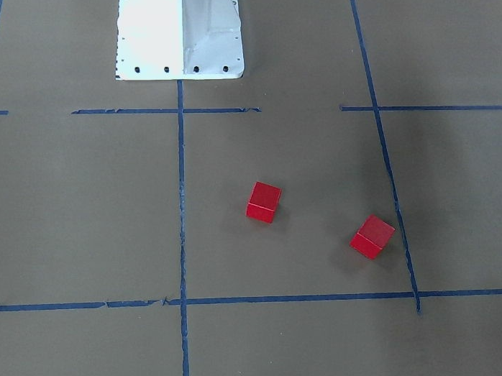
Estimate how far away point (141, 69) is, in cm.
101.8
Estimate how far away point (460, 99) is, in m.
1.046
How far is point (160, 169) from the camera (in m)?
0.940
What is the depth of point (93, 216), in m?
0.893
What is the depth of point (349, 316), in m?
0.838
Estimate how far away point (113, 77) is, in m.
1.026
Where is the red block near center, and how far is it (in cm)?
(263, 203), 86.2 cm
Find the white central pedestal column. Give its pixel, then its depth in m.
(167, 29), 1.002 m
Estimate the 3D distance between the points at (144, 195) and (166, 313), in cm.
23.1
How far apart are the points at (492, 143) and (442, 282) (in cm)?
34.2
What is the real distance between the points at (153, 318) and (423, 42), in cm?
85.7
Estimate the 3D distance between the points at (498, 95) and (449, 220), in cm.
34.3
